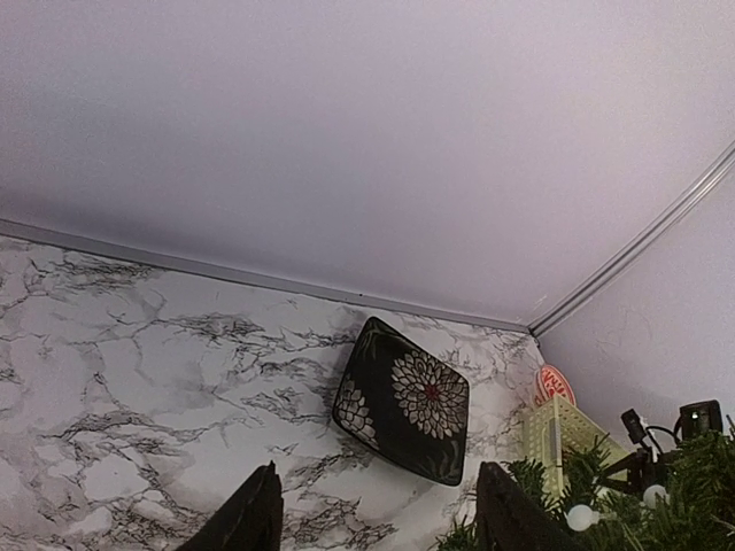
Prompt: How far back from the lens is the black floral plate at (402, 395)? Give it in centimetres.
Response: 49.8 centimetres.

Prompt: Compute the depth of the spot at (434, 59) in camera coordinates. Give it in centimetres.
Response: 34.9 centimetres.

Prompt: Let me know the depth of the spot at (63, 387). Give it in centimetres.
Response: 26.1 centimetres.

